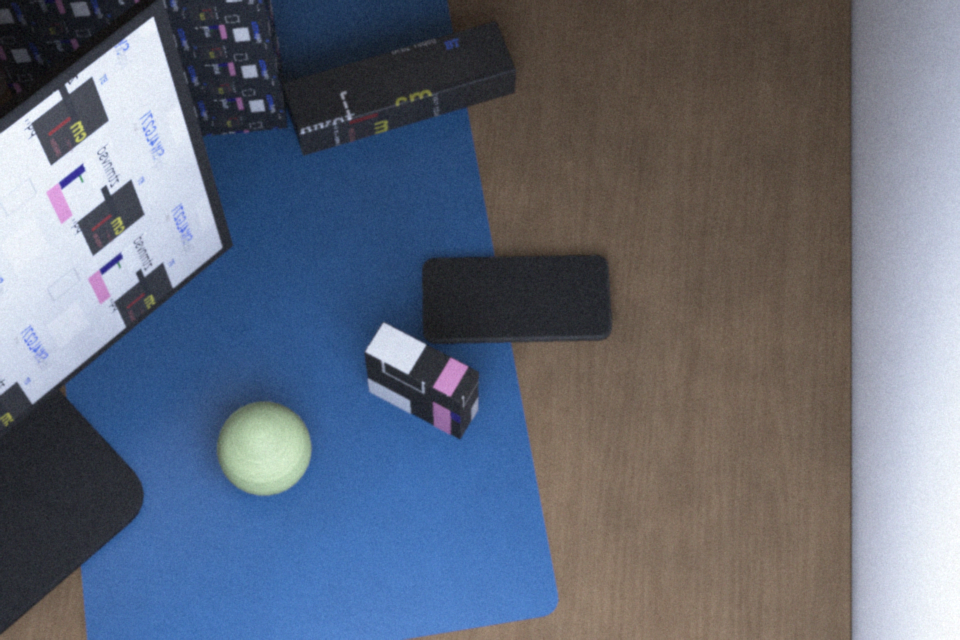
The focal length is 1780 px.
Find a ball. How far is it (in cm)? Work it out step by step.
Location: (264, 448)
Edge pixels: (217, 449), (310, 449)
Size in the image = 310 - 217 = 93 px
Real size ≈ 6.5 cm
Depth = focal length * real size / size in the image = 1780 * 6.5 / 93 = 124.4 cm
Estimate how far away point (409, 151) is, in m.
1.395
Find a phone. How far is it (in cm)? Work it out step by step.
Location: (516, 299)
Edge pixels: (422, 301), (610, 297)
Size in the image = sqrt((610 - 422)^2 + (301 - 297)^2) = 188 px
Real size ≈ 14.1 cm
Depth = focal length * real size / size in the image = 1780 * 14.1 / 188 = 133.5 cm
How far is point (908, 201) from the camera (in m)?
1.189
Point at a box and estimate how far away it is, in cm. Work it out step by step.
Location: (399, 87)
Edge pixels: (291, 119), (510, 56)
Size in the image = sqrt((510 - 291)^2 + (119 - 56)^2) = 228 px
Real size ≈ 17.7 cm
Depth = focal length * real size / size in the image = 1780 * 17.7 / 228 = 138.2 cm
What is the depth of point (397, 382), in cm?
126.4
